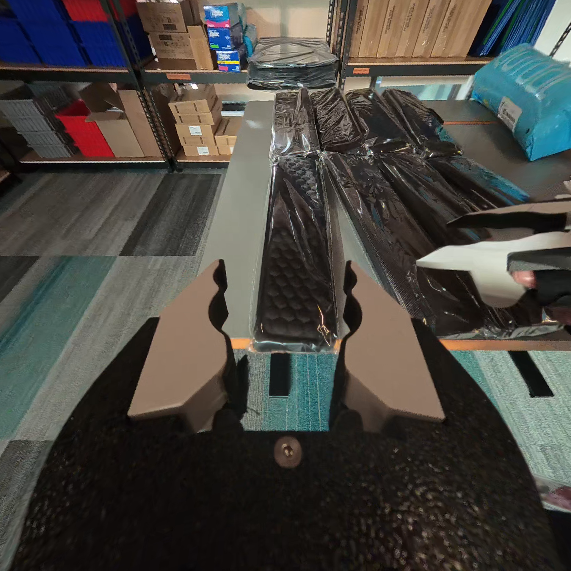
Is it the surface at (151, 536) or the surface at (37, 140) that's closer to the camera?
The surface at (151, 536).
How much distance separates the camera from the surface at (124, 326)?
~1151mm.
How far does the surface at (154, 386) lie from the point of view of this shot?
~66mm.
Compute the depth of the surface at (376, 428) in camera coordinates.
~67mm.
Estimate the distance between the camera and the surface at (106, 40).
~1402mm.
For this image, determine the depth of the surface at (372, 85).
~2068mm.
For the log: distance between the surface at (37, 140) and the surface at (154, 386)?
~2812mm.
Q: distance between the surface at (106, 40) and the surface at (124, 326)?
~1671mm.
